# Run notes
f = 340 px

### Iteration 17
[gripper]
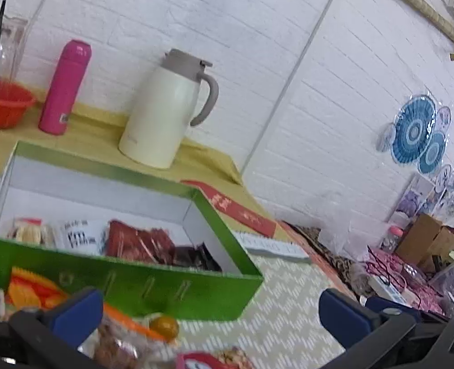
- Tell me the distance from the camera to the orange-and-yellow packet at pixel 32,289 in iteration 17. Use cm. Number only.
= 22

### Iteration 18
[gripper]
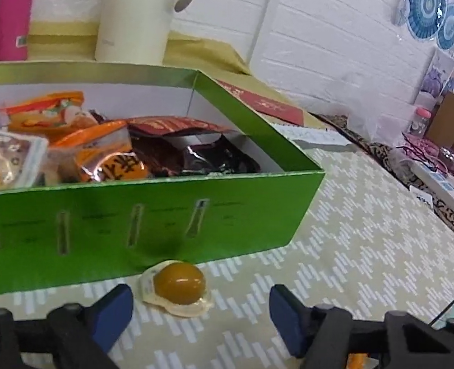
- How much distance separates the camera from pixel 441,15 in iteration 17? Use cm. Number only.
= 103
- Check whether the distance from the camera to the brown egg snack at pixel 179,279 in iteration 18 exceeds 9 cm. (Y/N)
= Y
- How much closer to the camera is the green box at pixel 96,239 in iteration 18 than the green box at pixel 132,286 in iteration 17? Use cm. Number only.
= 12
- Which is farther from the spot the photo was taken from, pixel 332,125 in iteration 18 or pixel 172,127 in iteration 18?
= pixel 332,125 in iteration 18
